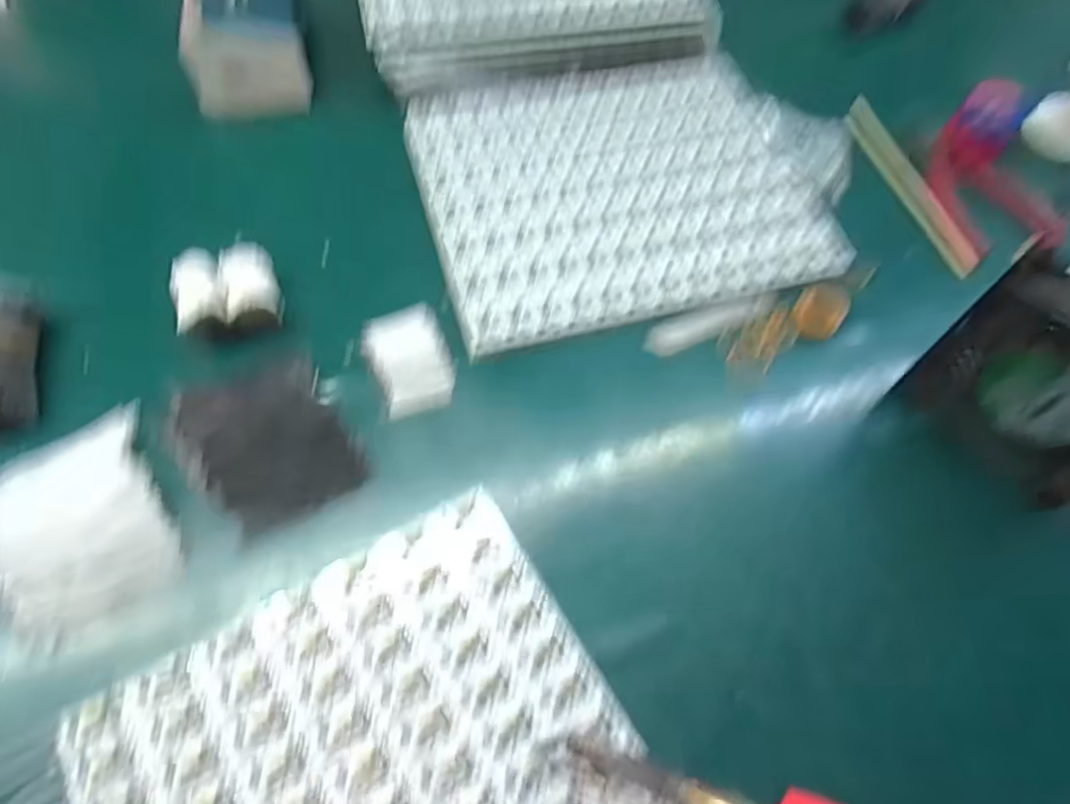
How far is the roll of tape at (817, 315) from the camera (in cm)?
47.1
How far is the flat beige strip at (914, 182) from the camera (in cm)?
54.7
